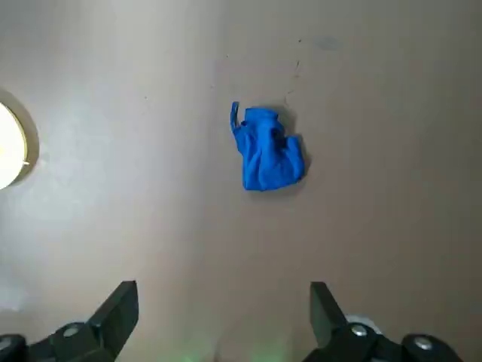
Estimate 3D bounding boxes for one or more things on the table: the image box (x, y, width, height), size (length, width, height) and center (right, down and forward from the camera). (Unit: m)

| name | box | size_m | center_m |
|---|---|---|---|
| blue cloth | [230, 102, 75, 89] | [0.153, 0.106, 0.042] | [0.045, -0.062, 0.495] |

